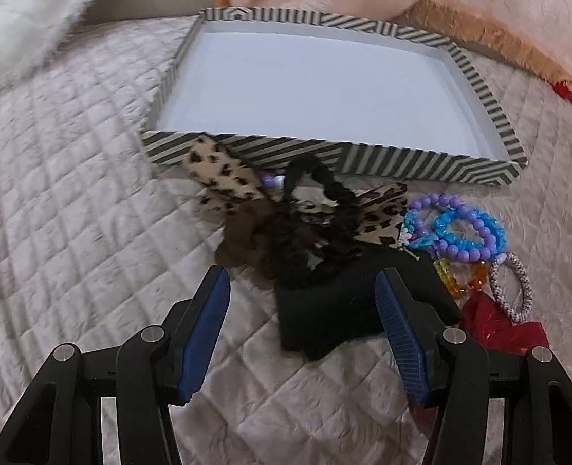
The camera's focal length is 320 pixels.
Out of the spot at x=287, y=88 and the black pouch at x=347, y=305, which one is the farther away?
the spot at x=287, y=88

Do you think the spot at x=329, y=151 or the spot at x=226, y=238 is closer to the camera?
the spot at x=226, y=238

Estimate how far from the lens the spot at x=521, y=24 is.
about 31.6 cm

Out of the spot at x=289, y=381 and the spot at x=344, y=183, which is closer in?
the spot at x=289, y=381

